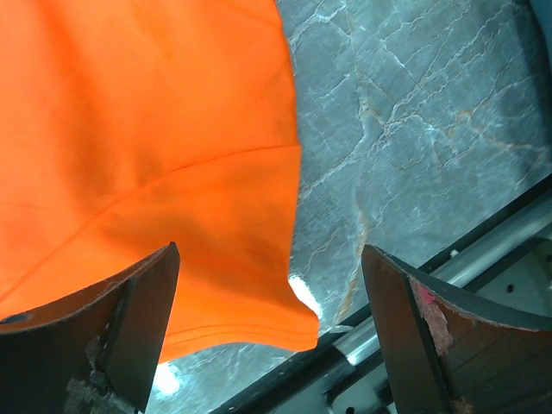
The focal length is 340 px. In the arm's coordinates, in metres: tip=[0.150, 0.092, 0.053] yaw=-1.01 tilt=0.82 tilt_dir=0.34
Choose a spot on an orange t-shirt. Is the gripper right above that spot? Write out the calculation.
Orange t-shirt: at (148, 134)
Spot straight below the gripper: (253, 239)
Error right in the picture ≈ -0.055 m
Error up in the picture ≈ 0.058 m
Picture right, in the arm's axes = (cos(yaw), sin(yaw)) = (cos(-1.01), sin(-1.01)) = (0.532, -0.847)
Picture up, in the arm's axes = (-sin(yaw), cos(yaw)) = (0.847, 0.532)
Move = error right * picture right + error up * picture up = -0.055 * (0.532, -0.847) + 0.058 * (0.847, 0.532) = (0.020, 0.077) m
Target = tip + move = (0.150, 0.092) + (0.020, 0.077) = (0.170, 0.169) m
Distance to move = sqrt(0.020^2 + 0.077^2) = 0.080 m
Lined up (within 0.02 m)? 0.080 >= 0.02, so no
